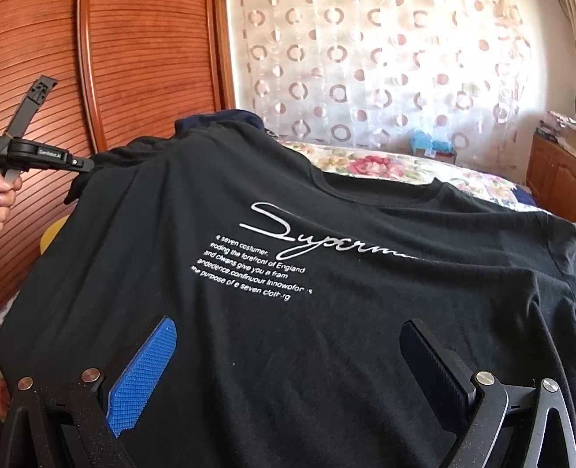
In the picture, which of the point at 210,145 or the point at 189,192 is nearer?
the point at 189,192

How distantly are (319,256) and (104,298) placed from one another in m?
0.184

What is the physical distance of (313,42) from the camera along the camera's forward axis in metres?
1.621

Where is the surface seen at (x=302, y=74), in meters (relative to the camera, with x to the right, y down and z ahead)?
(0.109, -1.204, 1.795)

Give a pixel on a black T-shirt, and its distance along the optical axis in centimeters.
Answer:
(295, 345), 15.4 centimeters

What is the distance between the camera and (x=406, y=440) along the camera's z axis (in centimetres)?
9.4

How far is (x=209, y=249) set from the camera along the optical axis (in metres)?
0.227

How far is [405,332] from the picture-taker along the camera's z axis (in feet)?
0.324

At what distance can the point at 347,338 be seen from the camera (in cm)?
15.5

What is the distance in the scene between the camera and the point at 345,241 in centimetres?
23.9

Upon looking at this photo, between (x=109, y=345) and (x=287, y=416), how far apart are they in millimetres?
128

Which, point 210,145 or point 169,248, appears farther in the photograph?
point 210,145

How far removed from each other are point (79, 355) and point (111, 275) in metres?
0.078

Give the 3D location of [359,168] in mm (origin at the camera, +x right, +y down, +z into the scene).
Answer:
(308, -285, 1123)

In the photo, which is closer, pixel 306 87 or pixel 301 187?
pixel 301 187

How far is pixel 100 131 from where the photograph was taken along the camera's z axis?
656mm

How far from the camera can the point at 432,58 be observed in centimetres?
137.4

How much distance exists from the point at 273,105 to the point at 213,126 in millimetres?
1885
